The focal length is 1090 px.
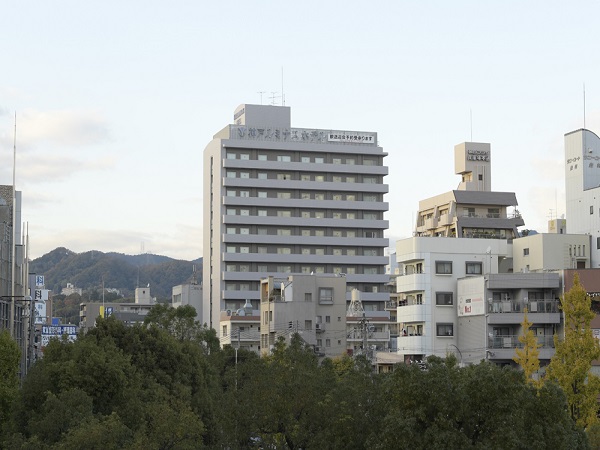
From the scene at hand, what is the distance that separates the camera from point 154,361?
55281 millimetres

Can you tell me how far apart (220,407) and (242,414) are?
6.71 meters

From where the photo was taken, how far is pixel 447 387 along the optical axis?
117 feet

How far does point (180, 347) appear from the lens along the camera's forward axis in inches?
2301

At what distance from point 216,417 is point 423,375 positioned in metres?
22.2

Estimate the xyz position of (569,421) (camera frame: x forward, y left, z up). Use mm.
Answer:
(38719, -9605, -7004)

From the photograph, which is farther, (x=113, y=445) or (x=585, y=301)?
(x=585, y=301)

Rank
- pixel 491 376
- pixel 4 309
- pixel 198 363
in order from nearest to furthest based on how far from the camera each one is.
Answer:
1. pixel 491 376
2. pixel 198 363
3. pixel 4 309

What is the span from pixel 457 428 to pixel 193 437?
1327 centimetres

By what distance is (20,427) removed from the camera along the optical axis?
1821 inches

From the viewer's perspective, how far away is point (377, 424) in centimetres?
4084

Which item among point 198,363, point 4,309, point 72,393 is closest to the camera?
point 72,393

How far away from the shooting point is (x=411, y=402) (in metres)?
35.9

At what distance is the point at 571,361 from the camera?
6500cm

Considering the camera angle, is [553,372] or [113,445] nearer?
[113,445]

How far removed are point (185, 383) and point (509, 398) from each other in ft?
83.0

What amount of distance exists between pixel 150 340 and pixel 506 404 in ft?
82.5

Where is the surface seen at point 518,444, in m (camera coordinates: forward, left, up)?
(34.91, -7.02, -7.05)

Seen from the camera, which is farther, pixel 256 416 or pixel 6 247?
pixel 6 247

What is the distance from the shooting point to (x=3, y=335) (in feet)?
177

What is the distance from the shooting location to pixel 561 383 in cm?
6431

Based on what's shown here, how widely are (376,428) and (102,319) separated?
1994cm

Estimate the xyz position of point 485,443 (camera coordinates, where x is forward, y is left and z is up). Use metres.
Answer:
(35.00, -5.98, -7.04)
